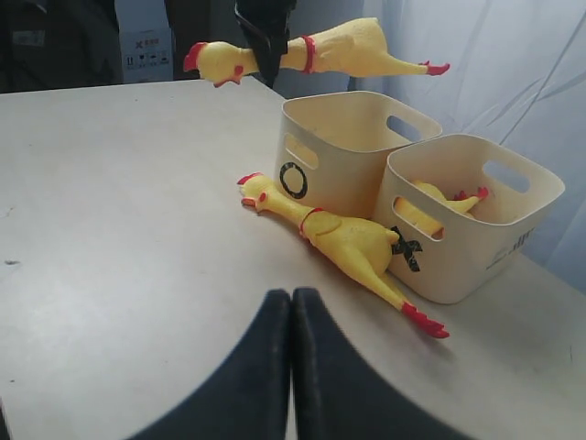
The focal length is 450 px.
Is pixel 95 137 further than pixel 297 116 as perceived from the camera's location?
Yes

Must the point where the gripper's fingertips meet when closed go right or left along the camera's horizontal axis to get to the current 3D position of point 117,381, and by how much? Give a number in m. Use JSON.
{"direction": "left", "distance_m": 0.165}

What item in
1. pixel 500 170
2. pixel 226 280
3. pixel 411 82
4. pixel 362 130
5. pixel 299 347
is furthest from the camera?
pixel 411 82

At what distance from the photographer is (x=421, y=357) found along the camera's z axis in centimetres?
50.9

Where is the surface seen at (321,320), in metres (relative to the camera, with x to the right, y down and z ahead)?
(0.006, 0.026, 0.097)

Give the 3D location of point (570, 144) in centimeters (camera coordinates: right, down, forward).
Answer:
(46.0, -9.2, 75.1)

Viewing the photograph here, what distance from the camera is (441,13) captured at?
90.1 centimetres

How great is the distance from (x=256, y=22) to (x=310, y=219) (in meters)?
0.255

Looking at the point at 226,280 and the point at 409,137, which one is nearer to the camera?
the point at 226,280

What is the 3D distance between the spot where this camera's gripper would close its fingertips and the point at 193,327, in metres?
0.400

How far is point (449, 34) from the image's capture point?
896 millimetres

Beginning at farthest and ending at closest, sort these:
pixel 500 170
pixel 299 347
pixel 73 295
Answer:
pixel 500 170 → pixel 73 295 → pixel 299 347

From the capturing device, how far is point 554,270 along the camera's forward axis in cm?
81.6

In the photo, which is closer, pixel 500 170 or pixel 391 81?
pixel 500 170

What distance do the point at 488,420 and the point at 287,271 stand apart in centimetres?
27.2

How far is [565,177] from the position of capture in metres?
0.769

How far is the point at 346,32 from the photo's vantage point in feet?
1.731

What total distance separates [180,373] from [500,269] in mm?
453

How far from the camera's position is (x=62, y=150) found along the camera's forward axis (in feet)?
2.401

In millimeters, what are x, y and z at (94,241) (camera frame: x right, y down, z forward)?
(-248, 52, 574)

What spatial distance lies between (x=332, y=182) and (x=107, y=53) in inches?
59.02

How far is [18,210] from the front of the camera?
0.597m

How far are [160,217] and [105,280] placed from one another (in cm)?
13.4

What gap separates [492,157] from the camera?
71.3cm

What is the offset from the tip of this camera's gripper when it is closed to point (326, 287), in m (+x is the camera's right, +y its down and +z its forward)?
(0.043, 0.077, 0.456)

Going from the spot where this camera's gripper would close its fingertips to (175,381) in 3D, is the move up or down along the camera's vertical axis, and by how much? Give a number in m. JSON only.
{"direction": "down", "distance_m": 0.140}

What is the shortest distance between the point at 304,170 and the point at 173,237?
0.205m
